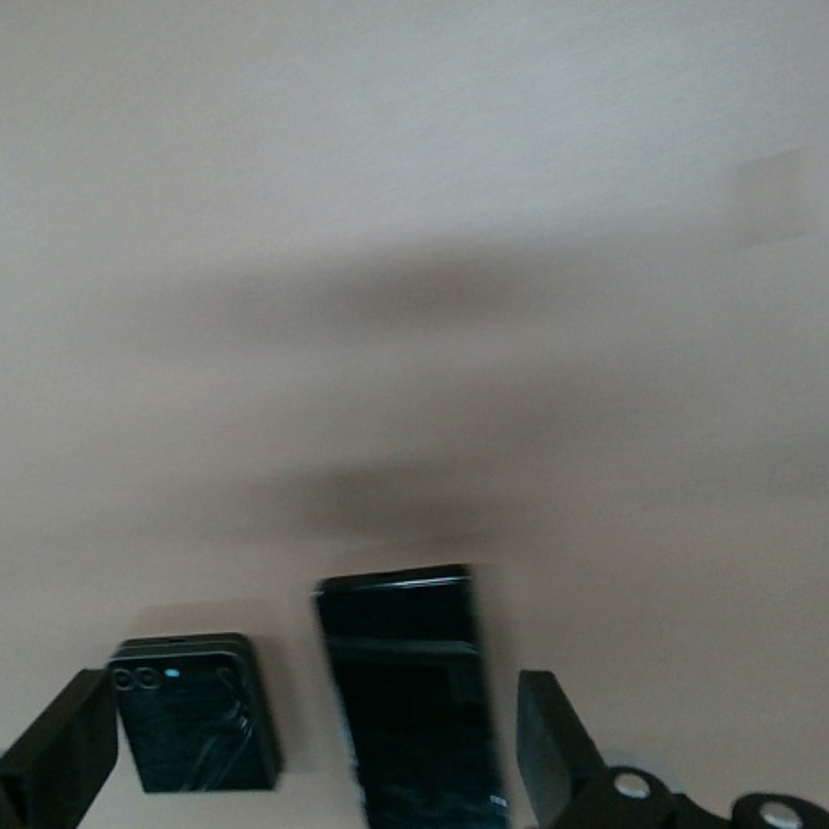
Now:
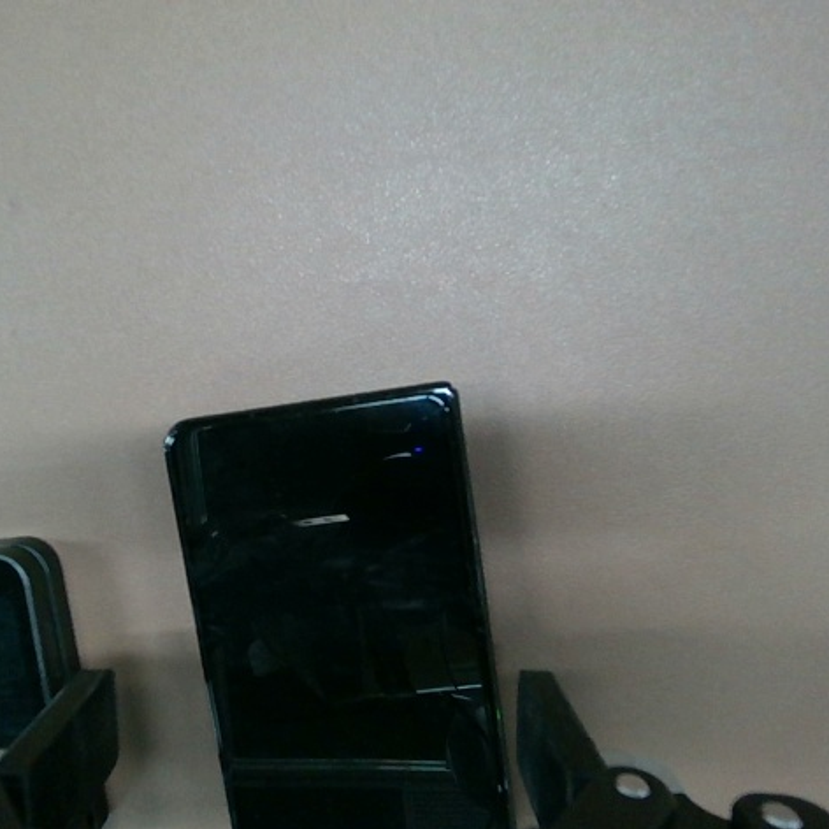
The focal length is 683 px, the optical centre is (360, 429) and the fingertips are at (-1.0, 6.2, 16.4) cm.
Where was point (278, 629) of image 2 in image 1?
[379, 689]
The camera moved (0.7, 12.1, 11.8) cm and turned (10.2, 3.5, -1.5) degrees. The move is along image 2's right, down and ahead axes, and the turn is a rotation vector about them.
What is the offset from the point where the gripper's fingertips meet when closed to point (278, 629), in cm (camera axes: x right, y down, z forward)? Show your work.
Match in image 1: (379, 689)
Lens distortion: small
Without the rotation = (379, 689) rotated by (-10.2, -3.5, 1.5) degrees = (328, 840)
Parallax in y = 840 − 629 = 211 px
Pixels from centre = 840 − 429 = 411 px
Depth = (focal length × move down − pixels from centre × move ahead) ÷ parallax = (683 × 12.1 − 411 × 11.8) ÷ 211 = (8264.3 − 4849.8) ÷ 211 = 3414.5 ÷ 211 = 16.2 cm
Right of the camera = (x − centre x) × depth ÷ focal length = (278 − 360) × 16.2 ÷ 683 = -1.9 cm
Down from the camera = (y − centre y) × depth ÷ focal length = (629 − 429) × 16.2 ÷ 683 = 4.7 cm
From the fingertips = (right, down, depth) − fingertips = (-1.9, 4.7, 16.2) − (-1.0, 6.2, 16.4) = (-0.9, -1.5, -0.2) cm
Between the fingers? maybe
